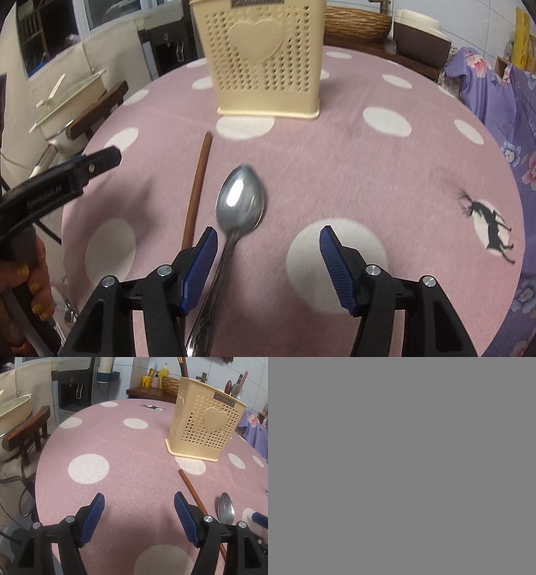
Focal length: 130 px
i need the depth for the brown chopstick seen at [192, 492]
Answer: about 0.183 meters
How far away does the cream perforated utensil holder seen at [205, 426] sit from the point where this was shot?
Answer: about 0.199 meters
Which is further into the scene, the point at [111, 424] or the steel spoon seen at [226, 508]?
Answer: the point at [111, 424]
